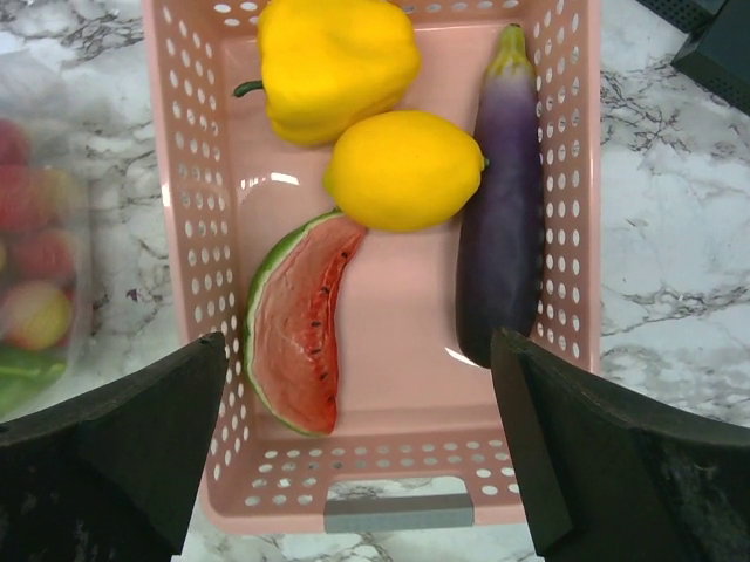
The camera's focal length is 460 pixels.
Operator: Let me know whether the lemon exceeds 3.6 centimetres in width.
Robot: yes
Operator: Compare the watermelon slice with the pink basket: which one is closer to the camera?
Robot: the pink basket
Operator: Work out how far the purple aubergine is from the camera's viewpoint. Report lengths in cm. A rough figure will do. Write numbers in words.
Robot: twenty-six centimetres
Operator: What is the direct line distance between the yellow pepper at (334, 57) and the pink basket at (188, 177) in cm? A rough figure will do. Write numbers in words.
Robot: ten centimetres
